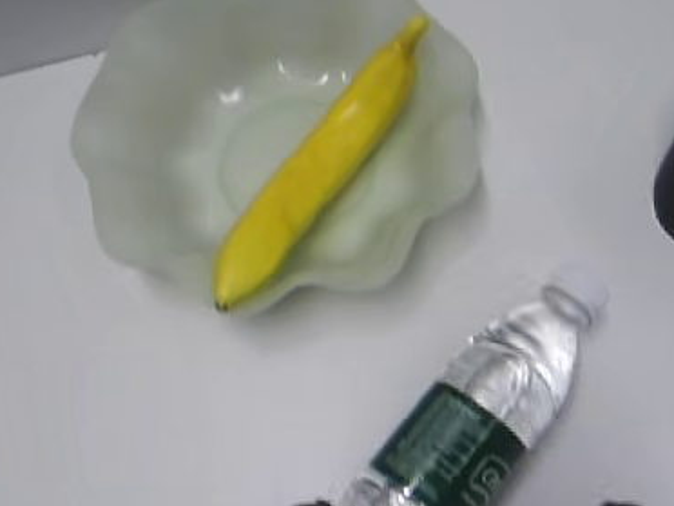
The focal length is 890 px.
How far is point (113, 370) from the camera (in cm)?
48.7
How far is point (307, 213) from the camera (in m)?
0.469
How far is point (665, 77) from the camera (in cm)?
53.6
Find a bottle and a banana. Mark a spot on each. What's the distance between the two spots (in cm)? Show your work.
Bottle: pixel (426, 488), depth ≈ 40.9 cm
Banana: pixel (332, 153), depth ≈ 48.0 cm
Offset across the image ≈ 17.6 cm
Depth offset = 48.0 - 40.9 = 7.1 cm
Distance = √(offset across the image² + depth offset²) = √(17.6² + 7.1²) = 19.0 cm
